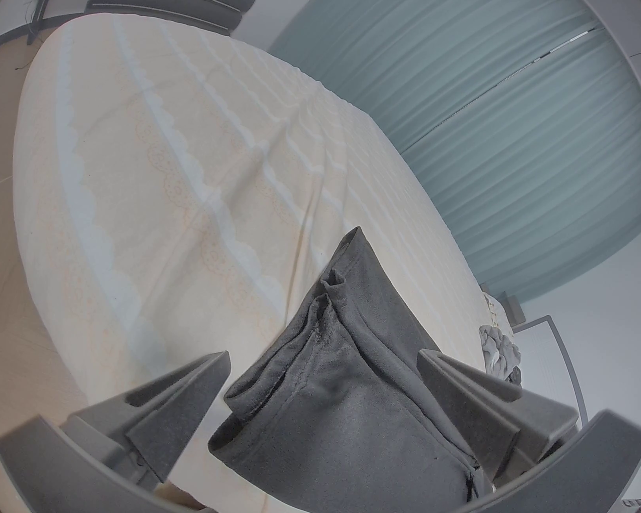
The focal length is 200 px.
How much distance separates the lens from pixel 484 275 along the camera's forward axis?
1.483m

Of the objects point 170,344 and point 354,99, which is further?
point 354,99

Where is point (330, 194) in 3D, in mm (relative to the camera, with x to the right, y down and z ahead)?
(12, -75, 241)

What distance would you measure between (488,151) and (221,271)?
70.05 inches

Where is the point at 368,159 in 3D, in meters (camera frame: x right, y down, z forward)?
(0.117, -0.237, 0.464)

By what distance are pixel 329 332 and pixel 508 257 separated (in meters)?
1.954

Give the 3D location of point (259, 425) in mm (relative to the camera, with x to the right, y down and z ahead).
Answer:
(-29, 80, 77)

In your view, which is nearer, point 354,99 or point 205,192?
point 205,192

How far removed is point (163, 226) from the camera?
97 mm

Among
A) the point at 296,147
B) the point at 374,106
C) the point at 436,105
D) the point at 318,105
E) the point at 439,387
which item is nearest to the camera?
the point at 439,387

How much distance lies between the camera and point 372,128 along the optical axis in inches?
34.56

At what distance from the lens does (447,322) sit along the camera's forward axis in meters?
0.360

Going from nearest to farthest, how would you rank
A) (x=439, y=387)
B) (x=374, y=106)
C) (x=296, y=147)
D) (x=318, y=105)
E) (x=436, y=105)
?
1. (x=439, y=387)
2. (x=296, y=147)
3. (x=318, y=105)
4. (x=436, y=105)
5. (x=374, y=106)

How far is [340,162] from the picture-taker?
303mm

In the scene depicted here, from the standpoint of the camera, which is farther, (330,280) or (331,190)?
(331,190)

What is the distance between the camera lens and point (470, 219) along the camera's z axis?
136.5 cm

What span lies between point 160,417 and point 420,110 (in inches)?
70.55

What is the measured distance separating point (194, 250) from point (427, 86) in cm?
179.0

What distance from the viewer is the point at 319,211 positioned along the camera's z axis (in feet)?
0.701

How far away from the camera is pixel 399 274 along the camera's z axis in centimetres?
29.0

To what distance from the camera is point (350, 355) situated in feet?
0.450

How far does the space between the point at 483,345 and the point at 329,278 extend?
727 millimetres

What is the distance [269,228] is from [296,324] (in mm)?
76
